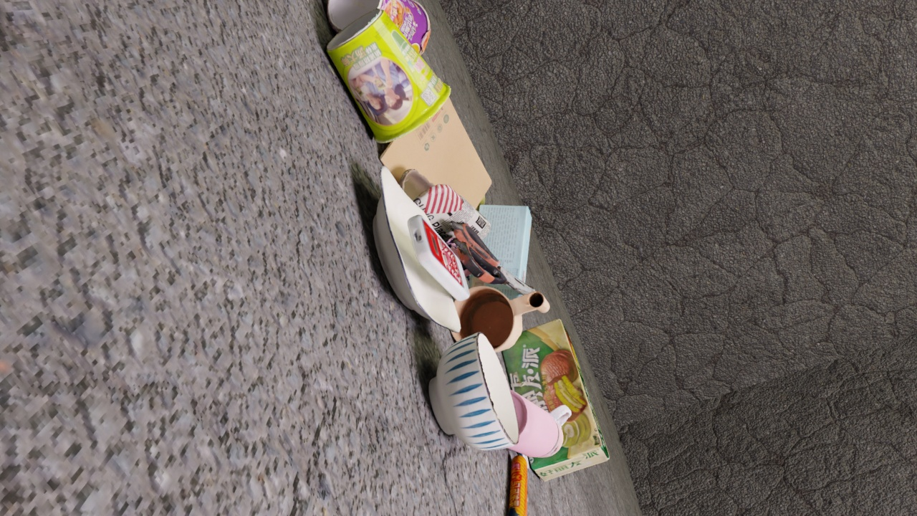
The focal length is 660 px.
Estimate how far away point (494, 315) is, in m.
0.82
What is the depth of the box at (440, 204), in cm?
84.9
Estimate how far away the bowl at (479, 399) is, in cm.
66.0
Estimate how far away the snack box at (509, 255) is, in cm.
97.6
